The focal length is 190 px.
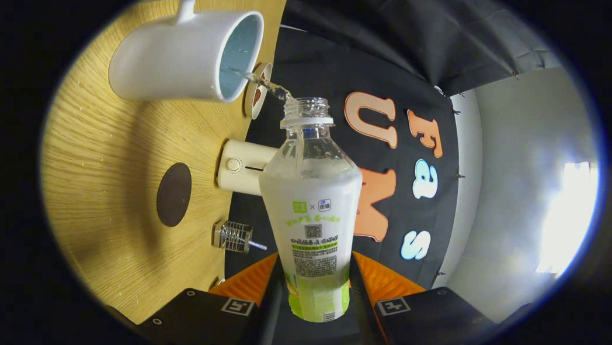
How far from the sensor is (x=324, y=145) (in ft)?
0.323

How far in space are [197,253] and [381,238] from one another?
28.86 inches

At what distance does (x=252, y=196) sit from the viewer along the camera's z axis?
2.108ft

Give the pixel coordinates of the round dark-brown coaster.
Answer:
(174, 194)

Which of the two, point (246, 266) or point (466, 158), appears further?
point (466, 158)

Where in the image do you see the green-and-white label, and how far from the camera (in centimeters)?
[314, 214], 8.9 centimeters

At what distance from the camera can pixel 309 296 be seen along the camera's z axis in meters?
0.107

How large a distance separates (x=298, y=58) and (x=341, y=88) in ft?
0.907

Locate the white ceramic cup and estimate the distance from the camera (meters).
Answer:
[184, 62], 0.052 meters

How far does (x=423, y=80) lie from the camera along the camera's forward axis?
1068 millimetres

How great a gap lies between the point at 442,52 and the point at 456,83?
47.6cm

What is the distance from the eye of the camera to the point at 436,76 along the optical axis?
39.82 inches

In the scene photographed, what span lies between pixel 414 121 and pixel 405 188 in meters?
0.469

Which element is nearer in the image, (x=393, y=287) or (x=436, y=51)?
(x=393, y=287)

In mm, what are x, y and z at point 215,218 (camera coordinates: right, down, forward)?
(-207, 120, 392)

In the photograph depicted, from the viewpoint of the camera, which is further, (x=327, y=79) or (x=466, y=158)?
(x=466, y=158)

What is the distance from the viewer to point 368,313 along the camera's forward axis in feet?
0.199

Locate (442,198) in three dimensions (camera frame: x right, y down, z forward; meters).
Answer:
(0.847, 0.184, 0.962)

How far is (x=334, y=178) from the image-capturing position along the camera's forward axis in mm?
87

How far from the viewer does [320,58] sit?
31.56 inches
